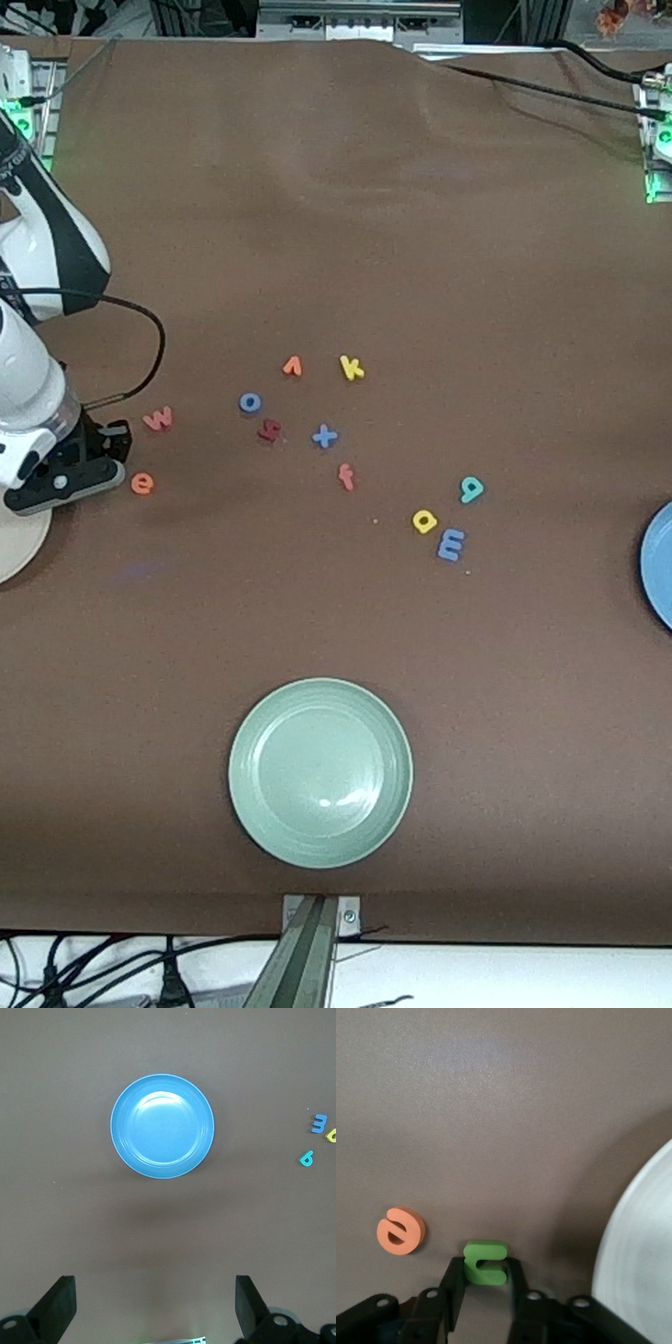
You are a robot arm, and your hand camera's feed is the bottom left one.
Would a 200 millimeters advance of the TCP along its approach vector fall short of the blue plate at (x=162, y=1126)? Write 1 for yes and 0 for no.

1

